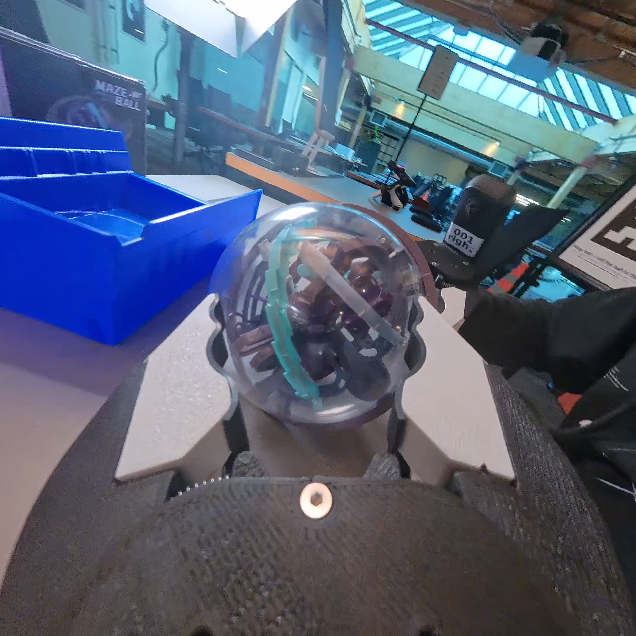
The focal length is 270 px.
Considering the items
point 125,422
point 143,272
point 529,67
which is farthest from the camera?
point 529,67

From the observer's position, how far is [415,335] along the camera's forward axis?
10.1 centimetres

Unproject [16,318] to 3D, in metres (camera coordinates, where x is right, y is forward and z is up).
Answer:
(-0.231, 0.205, 0.000)

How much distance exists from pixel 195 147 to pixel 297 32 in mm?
3274

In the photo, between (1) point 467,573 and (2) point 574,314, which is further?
(2) point 574,314

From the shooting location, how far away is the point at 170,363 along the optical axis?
86 mm

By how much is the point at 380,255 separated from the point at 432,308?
0.154ft

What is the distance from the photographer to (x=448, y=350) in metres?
0.09

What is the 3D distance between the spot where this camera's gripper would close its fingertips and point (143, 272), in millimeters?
145

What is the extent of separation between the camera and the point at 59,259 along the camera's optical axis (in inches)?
6.69

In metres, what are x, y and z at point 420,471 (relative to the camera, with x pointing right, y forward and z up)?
(0.026, 0.069, -0.040)

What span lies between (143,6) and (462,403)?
21.828 feet

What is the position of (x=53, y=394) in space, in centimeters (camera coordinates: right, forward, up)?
(-17.0, 17.1, -4.9)

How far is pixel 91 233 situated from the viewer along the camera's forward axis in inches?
6.04

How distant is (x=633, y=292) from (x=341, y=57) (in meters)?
1.38

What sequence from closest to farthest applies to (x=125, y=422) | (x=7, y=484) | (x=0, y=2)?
1. (x=125, y=422)
2. (x=7, y=484)
3. (x=0, y=2)

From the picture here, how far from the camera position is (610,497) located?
220 mm

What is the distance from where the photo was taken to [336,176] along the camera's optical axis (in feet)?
4.91

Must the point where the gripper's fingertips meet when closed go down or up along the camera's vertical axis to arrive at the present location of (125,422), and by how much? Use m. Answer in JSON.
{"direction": "down", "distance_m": 0.041}

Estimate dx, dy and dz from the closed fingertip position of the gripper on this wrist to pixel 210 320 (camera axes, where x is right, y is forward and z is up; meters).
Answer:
(-0.044, -0.045, -0.015)

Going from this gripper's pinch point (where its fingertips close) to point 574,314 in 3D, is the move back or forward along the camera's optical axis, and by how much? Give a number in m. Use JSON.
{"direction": "forward", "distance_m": 0.222}

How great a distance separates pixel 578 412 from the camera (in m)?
0.30

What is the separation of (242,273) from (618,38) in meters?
6.24

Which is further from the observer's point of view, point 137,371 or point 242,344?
point 242,344

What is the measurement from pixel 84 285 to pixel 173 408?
0.548 feet

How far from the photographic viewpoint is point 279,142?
10.275ft

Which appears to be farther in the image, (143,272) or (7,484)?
(143,272)
